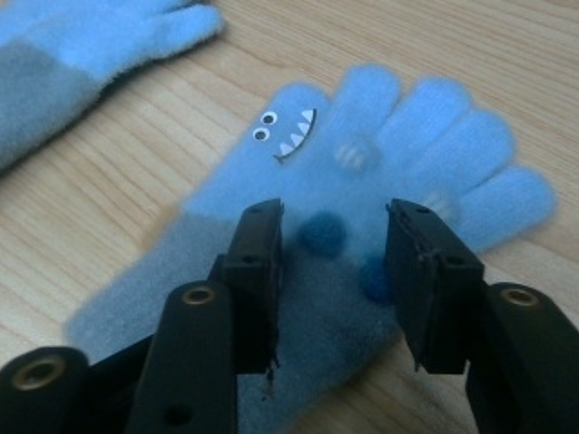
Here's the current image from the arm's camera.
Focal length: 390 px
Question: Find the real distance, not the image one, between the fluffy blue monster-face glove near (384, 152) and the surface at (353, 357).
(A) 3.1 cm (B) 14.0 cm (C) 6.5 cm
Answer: (C) 6.5 cm

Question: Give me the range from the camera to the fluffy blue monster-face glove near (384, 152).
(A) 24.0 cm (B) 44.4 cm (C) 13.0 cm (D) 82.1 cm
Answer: (C) 13.0 cm

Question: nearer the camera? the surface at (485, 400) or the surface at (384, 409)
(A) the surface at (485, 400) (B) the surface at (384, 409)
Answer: (A) the surface at (485, 400)

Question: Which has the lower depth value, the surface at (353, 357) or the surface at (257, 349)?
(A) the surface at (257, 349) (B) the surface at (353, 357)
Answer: (A) the surface at (257, 349)

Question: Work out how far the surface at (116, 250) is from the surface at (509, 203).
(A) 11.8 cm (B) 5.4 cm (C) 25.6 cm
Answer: (A) 11.8 cm

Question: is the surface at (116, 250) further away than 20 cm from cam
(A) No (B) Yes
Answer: (A) No

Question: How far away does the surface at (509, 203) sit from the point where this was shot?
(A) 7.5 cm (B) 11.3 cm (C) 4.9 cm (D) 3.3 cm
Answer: (B) 11.3 cm

